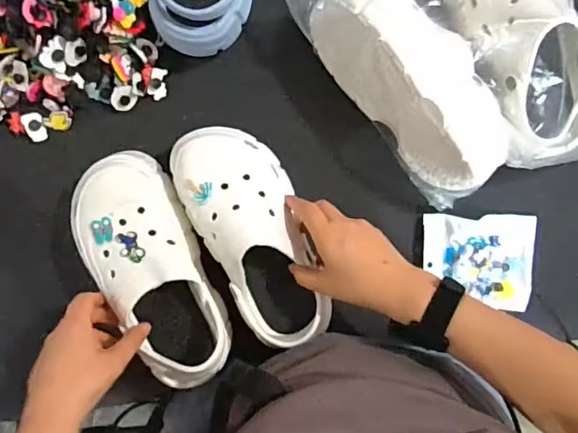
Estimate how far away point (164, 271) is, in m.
0.48
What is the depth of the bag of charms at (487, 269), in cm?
60.6
